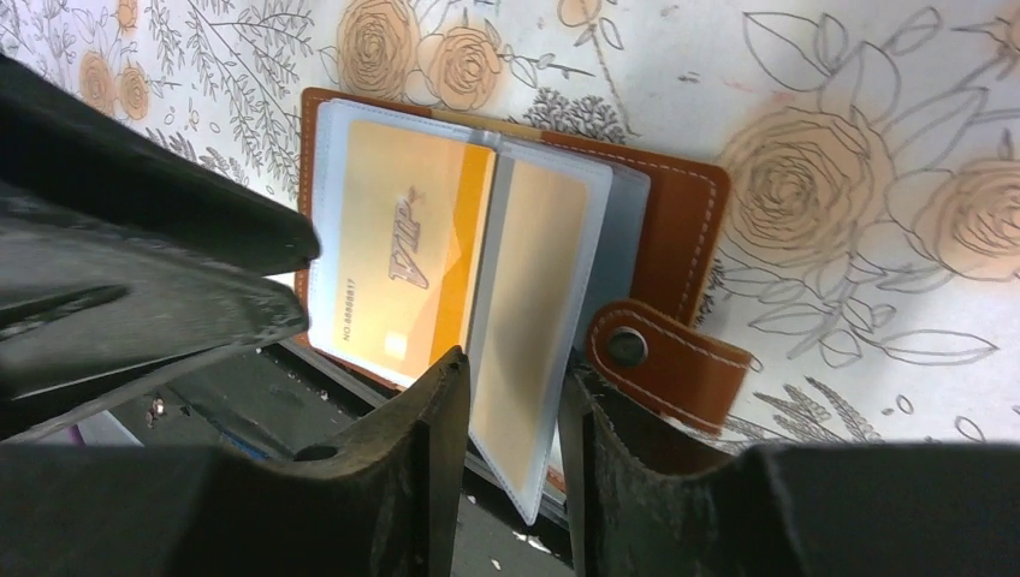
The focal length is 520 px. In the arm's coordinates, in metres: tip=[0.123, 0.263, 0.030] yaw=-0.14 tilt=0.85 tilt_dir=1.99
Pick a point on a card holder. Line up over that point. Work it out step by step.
Card holder: at (677, 369)
Going straight down, the gripper lands at: (514, 357)
Gap right in the picture: about 0.046 m
Gap up in the picture: about 0.004 m
Picture right, in the arm's axes = (cos(yaw), sin(yaw)) = (cos(-0.14), sin(-0.14)) = (0.990, -0.140)
Picture up, in the arm's axes = (-sin(yaw), cos(yaw)) = (0.140, 0.990)
Move = gap right * picture right + gap up * picture up = 0.046 * (0.990, -0.140) + 0.004 * (0.140, 0.990) = (0.046, -0.002) m
Goal = tip + move = (0.123, 0.263) + (0.046, -0.002) = (0.169, 0.261) m
Length of the move = sqrt(0.046^2 + (-0.002)^2) = 0.046 m
Lined up before moving (within 0.02 m)? 0.046 >= 0.02, so no
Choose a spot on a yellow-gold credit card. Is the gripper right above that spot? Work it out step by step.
Yellow-gold credit card: at (415, 174)
Going straight down, the gripper lands at: (514, 357)
Gap right in the picture: about -0.044 m
Gap up in the picture: about 0.052 m
Picture right, in the arm's axes = (cos(yaw), sin(yaw)) = (cos(-0.14), sin(-0.14)) = (0.990, -0.140)
Picture up, in the arm's axes = (-sin(yaw), cos(yaw)) = (0.140, 0.990)
Move = gap right * picture right + gap up * picture up = -0.044 * (0.990, -0.140) + 0.052 * (0.140, 0.990) = (-0.036, 0.058) m
Goal = tip + move = (0.123, 0.263) + (-0.036, 0.058) = (0.087, 0.321) m
Length of the move = sqrt((-0.036)^2 + 0.058^2) = 0.068 m
Lined up (within 0.02 m)? 0.068 >= 0.02, so no
